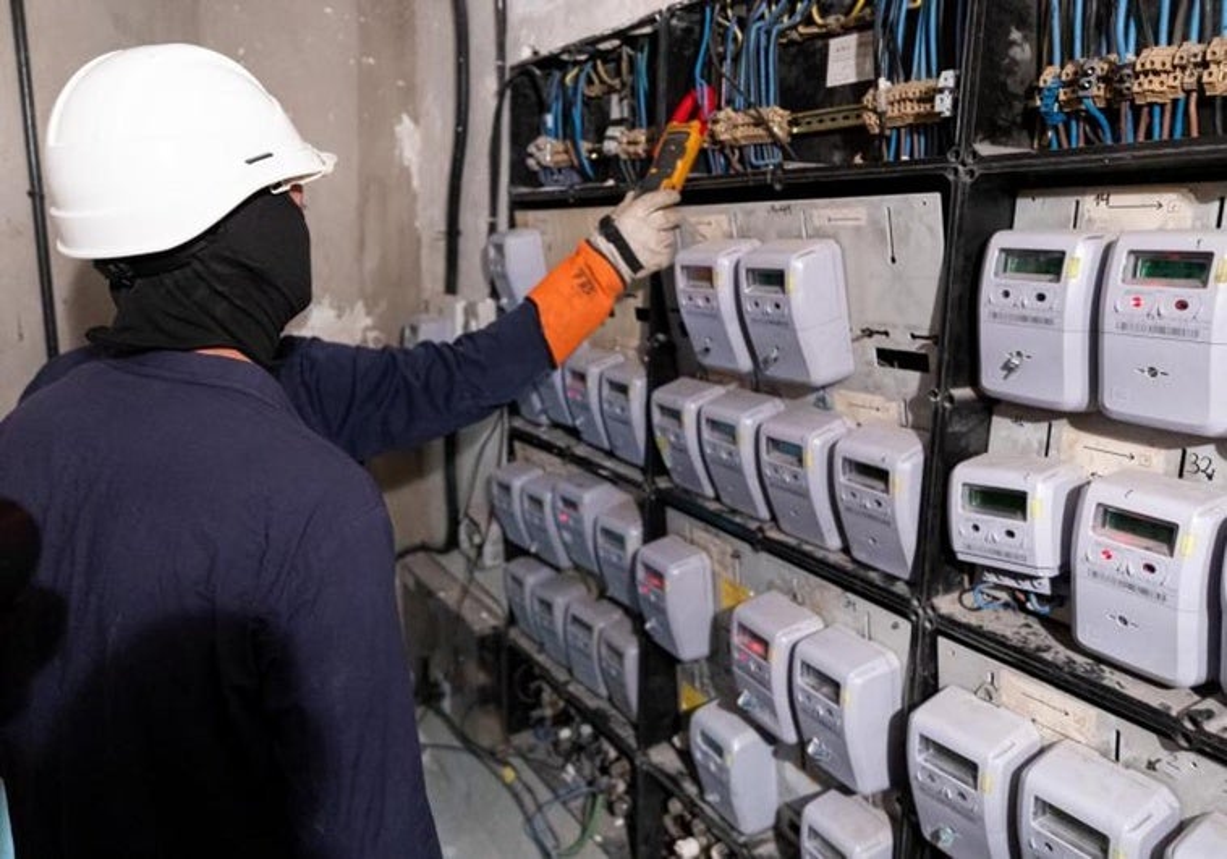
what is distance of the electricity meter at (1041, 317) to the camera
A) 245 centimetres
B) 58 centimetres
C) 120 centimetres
C)
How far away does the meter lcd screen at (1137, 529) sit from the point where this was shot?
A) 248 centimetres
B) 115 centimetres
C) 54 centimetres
B)
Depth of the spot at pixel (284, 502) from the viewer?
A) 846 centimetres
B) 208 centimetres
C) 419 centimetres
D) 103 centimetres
D)
